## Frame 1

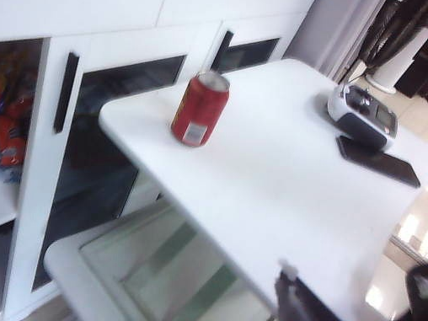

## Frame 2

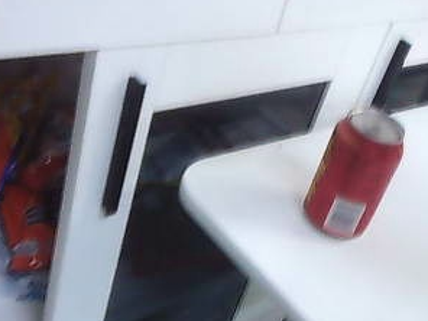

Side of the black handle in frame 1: left.
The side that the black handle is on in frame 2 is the left.
